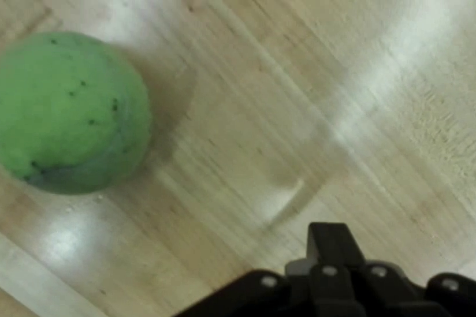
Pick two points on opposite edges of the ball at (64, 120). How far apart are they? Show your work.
True span: about 6.2 cm
Endpoints: (58, 193), (73, 32)
Span in pixels = sqrt((73 - 58)^2 + (193 - 32)^2) = 162 px
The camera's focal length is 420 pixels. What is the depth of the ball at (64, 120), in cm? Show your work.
Depth = focal length * true span / span in pixels = 420 * 6.2 / 162 = 16.1 cm
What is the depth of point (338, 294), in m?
0.114
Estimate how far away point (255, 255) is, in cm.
23.6
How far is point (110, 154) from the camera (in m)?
0.161
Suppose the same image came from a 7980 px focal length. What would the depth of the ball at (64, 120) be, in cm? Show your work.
Depth = focal length * true span / span in pixels = 7980 * 6.2 / 162 = 305.4 cm
